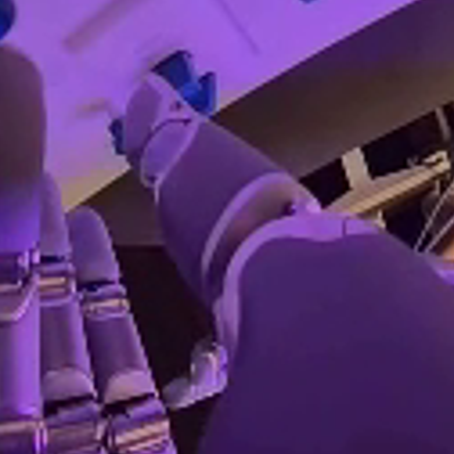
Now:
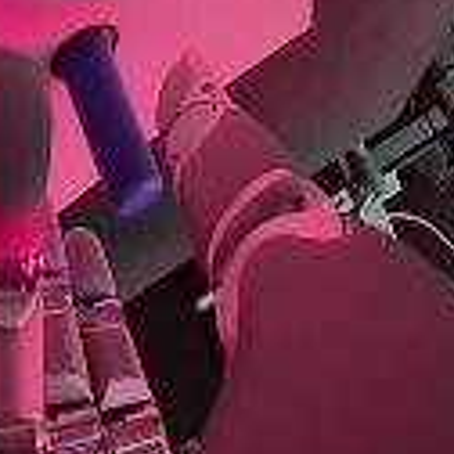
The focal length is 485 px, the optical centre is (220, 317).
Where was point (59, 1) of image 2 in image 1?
out of view
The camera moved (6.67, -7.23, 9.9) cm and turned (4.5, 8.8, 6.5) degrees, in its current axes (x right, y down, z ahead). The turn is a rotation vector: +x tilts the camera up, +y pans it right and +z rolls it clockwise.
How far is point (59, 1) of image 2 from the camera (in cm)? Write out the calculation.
In image 1: out of view, so can't triangulate
Depth ~ 11.3 cm
